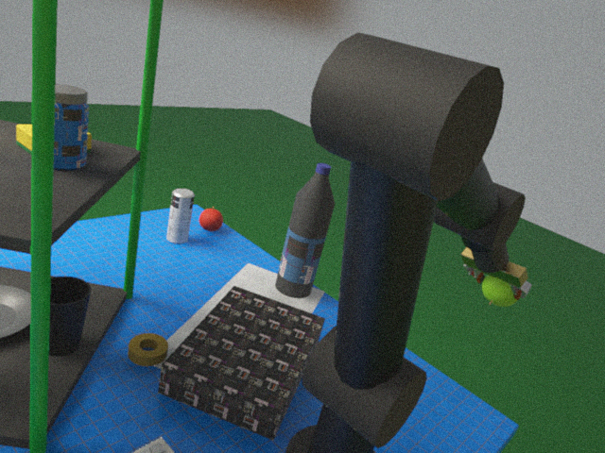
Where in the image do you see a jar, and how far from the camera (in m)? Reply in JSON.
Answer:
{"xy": [70, 127], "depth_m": 0.683}

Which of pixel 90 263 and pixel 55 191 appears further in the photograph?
pixel 90 263

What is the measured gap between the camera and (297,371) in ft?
2.669

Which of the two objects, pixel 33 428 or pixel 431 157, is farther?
pixel 33 428

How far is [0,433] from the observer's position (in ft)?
2.096

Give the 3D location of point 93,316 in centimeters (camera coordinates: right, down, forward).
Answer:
(-37.9, 16.4, 88.9)

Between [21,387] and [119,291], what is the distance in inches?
11.34

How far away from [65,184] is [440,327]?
2.392 metres

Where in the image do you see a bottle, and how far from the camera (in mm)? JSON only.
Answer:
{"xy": [306, 235], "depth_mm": 1068}

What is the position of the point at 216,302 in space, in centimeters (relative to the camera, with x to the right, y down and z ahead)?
(-18.4, 16.2, 104.6)

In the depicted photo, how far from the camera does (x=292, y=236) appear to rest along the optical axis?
3.559 feet

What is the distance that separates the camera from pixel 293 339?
2.921 feet

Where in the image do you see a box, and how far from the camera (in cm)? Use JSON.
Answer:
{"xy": [243, 360], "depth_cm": 80.7}

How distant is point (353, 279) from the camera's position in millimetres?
495

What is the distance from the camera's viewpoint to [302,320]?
3.119ft

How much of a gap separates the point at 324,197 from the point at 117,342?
493mm

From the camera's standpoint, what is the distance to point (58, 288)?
2.619 ft

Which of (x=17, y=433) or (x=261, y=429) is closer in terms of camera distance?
(x=17, y=433)

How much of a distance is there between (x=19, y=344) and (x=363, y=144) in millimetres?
688

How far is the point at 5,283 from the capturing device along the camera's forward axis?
3.012 feet
